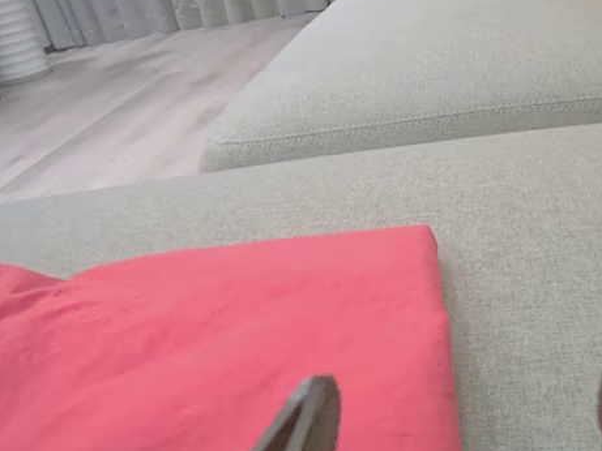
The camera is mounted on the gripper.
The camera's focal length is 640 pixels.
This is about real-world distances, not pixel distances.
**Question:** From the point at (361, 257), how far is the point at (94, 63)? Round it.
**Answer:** 147 inches

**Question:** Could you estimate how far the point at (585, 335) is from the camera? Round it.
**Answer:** 9 inches

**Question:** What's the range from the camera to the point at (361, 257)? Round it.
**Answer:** 10 inches

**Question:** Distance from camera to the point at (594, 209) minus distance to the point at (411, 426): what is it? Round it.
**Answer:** 5 inches

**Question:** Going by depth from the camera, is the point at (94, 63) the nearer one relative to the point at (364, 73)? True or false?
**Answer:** false

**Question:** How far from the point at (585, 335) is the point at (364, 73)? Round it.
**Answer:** 23 inches

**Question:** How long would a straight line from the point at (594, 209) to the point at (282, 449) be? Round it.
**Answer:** 10 inches

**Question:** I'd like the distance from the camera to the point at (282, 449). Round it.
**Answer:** 4 inches

